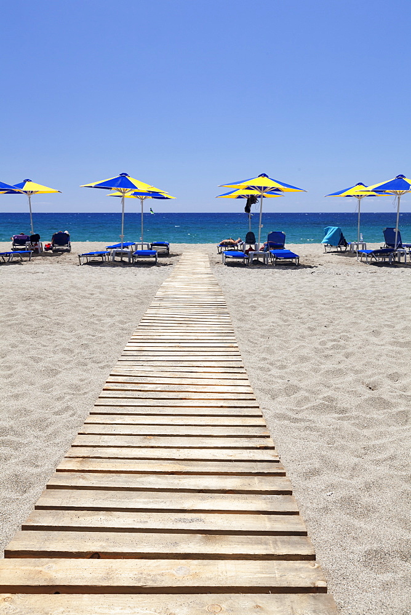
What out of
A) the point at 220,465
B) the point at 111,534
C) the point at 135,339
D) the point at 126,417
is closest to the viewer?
the point at 111,534

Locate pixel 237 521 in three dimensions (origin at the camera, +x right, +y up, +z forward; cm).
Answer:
(15, -102, 194)

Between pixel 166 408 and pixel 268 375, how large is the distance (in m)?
1.49

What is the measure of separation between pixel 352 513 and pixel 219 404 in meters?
1.23

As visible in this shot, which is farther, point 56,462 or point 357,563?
point 56,462

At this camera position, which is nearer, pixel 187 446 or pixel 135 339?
pixel 187 446

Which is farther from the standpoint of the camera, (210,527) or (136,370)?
(136,370)

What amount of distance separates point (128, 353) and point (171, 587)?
3051 millimetres

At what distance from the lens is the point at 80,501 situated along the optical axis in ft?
6.78

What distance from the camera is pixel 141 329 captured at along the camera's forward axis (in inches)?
217

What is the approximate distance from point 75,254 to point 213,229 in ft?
116

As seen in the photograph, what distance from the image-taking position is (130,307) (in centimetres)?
703

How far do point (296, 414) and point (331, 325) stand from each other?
276cm

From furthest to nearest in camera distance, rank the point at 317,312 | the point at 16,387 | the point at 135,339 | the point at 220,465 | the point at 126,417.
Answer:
the point at 317,312, the point at 135,339, the point at 16,387, the point at 126,417, the point at 220,465

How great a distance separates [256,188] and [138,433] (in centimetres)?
1110

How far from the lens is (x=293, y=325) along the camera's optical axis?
6016mm

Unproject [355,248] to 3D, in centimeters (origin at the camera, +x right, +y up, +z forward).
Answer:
(596, 234, 1622)

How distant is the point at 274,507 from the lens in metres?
2.05

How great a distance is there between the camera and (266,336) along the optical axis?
5.59 metres

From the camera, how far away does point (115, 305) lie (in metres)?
7.14

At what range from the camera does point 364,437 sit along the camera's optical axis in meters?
3.14

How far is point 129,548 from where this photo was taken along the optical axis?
176cm

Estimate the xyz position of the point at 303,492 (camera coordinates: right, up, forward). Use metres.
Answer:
(0.61, -1.15, 2.53)
